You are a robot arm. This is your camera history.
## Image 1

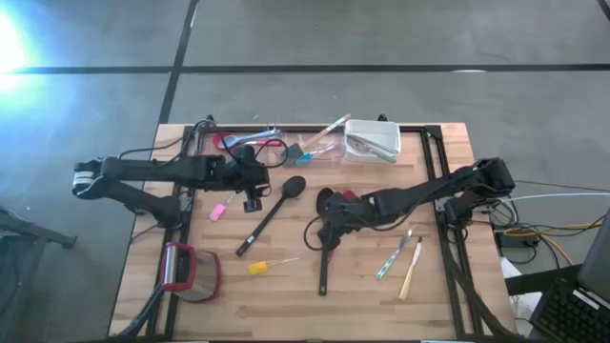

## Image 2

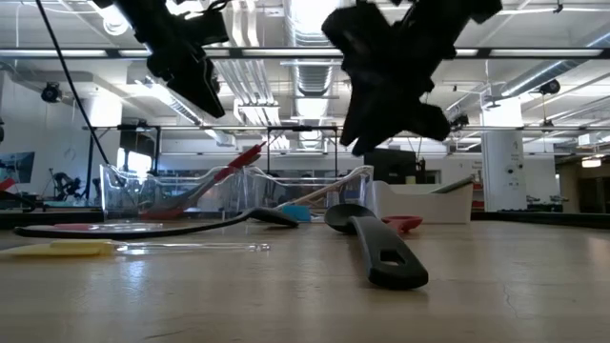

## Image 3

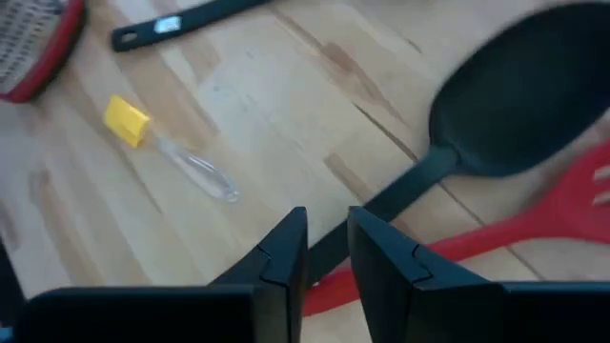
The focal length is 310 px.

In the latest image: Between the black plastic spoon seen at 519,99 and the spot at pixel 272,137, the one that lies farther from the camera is the spot at pixel 272,137.
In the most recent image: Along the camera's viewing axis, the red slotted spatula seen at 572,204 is 16 cm out.
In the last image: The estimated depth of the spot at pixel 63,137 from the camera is 32 cm.
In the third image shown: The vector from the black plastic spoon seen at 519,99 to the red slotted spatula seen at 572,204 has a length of 6 cm.
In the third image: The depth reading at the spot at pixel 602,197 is 16 cm.
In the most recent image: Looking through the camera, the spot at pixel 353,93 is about 22 cm away.
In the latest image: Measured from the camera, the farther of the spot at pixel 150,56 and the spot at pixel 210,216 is the spot at pixel 150,56.
